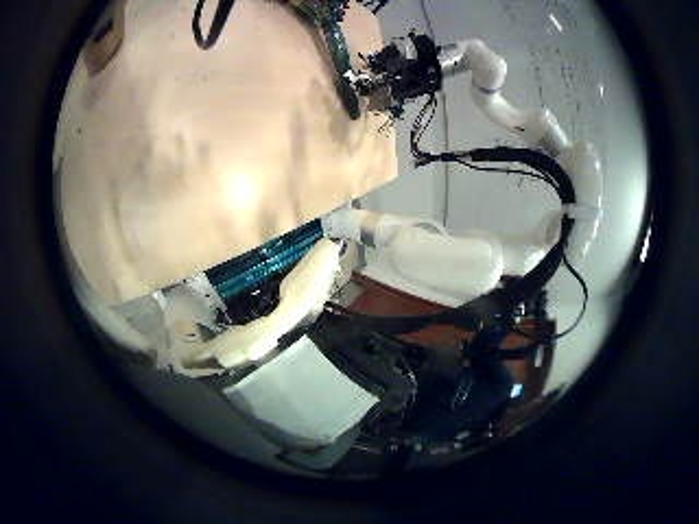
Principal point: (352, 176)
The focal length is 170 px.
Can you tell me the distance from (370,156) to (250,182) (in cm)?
39.1

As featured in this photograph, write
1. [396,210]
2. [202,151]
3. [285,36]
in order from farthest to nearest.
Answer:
[396,210]
[285,36]
[202,151]

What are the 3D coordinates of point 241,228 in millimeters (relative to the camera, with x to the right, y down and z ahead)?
(-202, 94, 259)

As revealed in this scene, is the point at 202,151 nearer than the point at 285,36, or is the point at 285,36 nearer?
the point at 202,151

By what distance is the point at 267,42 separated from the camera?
0.842 feet

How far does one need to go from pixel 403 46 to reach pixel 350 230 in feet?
1.463

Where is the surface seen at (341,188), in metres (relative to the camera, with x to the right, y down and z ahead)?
(-0.028, 0.033, 0.461)

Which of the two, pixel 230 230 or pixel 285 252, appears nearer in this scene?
pixel 230 230

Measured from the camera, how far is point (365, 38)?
1.668 ft

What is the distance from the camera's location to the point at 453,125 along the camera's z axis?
3.024 ft

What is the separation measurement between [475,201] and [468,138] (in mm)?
412

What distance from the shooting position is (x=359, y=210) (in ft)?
1.489

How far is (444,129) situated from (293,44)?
0.989 metres

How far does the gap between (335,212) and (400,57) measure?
0.422 m

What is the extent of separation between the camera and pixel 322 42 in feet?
1.194

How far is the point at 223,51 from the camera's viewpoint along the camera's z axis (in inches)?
7.74

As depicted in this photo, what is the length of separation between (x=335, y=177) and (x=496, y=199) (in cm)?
103.7

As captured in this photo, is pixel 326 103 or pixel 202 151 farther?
pixel 326 103

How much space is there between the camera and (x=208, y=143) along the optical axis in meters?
0.210

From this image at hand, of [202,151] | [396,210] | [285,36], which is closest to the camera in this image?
[202,151]

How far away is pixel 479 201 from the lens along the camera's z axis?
89.9 centimetres

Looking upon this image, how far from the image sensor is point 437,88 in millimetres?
341

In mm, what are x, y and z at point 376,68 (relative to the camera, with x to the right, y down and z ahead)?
(54, -236, 319)
